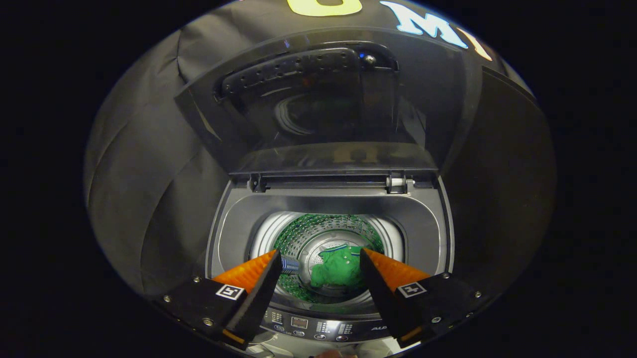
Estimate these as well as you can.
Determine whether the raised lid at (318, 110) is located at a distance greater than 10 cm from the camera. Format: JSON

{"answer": true}

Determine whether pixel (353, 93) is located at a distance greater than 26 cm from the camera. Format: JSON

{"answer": false}

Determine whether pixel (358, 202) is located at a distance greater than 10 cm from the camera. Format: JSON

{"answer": true}

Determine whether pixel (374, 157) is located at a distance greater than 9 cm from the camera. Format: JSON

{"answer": true}

